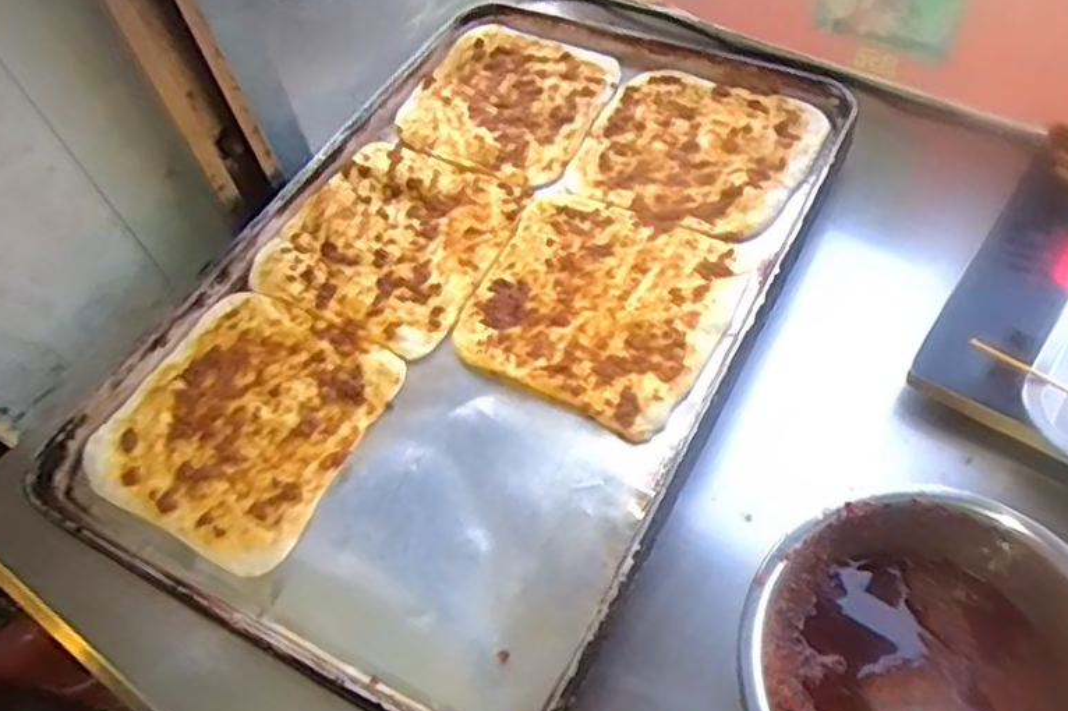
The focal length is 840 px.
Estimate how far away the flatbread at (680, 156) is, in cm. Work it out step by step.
Endpoints: (595, 122), (802, 181)
Real size ≈ 18.4 cm
Apparent size = √((802 − 595)² + (181 − 122)²) = 215 px
Depth = focal length × real size / apparent size = 840 × 18.4 / 215 = 71.9 cm
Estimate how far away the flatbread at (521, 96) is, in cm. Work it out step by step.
Endpoints: (427, 75), (588, 132)
Real size ≈ 15.9 cm
Apparent size = √((588 − 427)² + (132 − 75)²) = 171 px
Depth = focal length × real size / apparent size = 840 × 15.9 / 171 = 78.1 cm
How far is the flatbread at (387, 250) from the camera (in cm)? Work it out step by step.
Endpoints: (307, 202), (480, 283)
Real size ≈ 15.7 cm
Apparent size = √((480 − 307)² + (283 − 202)²) = 191 px
Depth = focal length × real size / apparent size = 840 × 15.7 / 191 = 69.0 cm
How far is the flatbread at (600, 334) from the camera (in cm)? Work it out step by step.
Endpoints: (498, 257), (710, 357)
Real size ≈ 17.7 cm
Apparent size = √((710 − 498)² + (357 − 257)²) = 234 px
Depth = focal length × real size / apparent size = 840 × 17.7 / 234 = 63.5 cm
